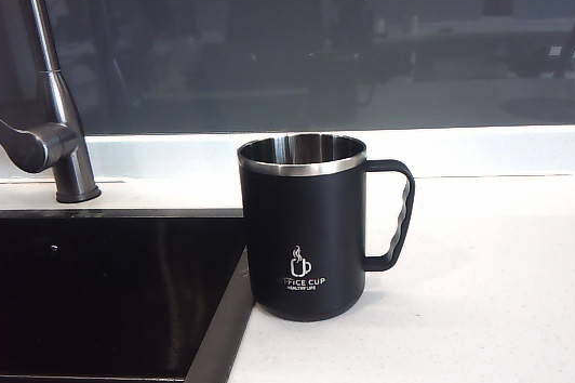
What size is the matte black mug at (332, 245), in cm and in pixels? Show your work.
Physical size ≈ 12.4 cm
Edge pixels: (323, 134), (339, 313)
Size in pixels = sqrt((339 - 323)^2 + (313 - 134)^2) = 180 px
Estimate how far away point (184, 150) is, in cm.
61.1
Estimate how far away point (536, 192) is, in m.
0.54
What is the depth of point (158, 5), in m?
0.56
